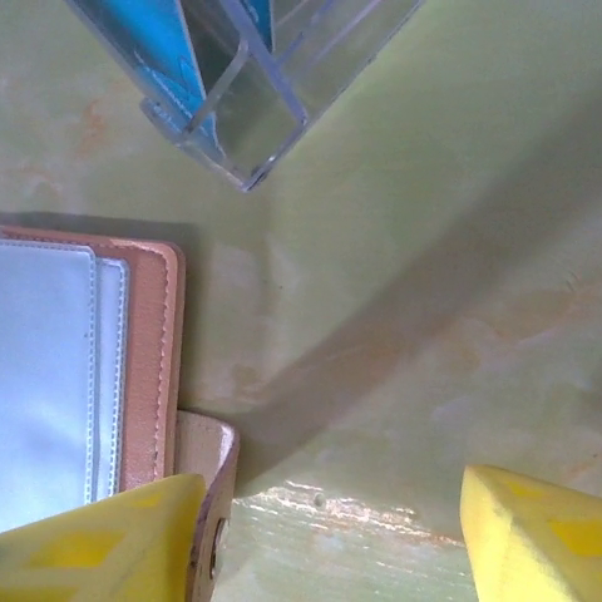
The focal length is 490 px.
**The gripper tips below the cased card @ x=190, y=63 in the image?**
Yes.

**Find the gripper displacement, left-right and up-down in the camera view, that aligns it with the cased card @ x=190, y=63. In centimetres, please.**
2.5 cm to the left, then 7.4 cm up.

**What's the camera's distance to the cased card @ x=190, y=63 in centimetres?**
About 8.3 cm.

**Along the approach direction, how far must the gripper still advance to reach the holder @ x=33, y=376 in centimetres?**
About 4.2 cm.

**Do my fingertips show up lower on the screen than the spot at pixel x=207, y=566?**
No.

